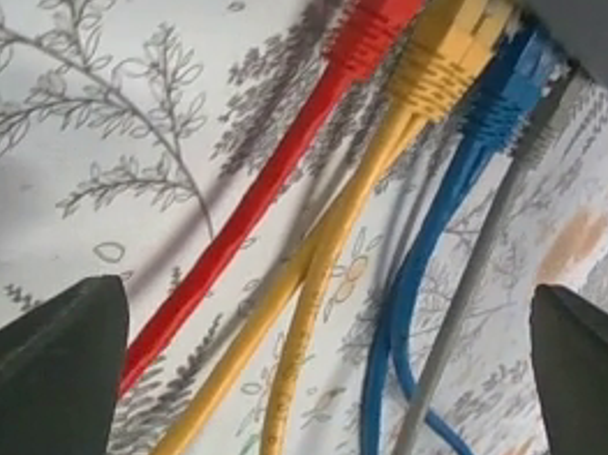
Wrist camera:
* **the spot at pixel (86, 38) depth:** 0.146m
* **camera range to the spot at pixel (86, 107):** 0.154m
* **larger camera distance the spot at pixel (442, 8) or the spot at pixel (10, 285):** the spot at pixel (442, 8)
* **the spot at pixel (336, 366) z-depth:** 0.294m
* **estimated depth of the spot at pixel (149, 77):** 0.161m
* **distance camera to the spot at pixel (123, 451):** 0.223m
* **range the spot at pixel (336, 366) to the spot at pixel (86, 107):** 0.162m
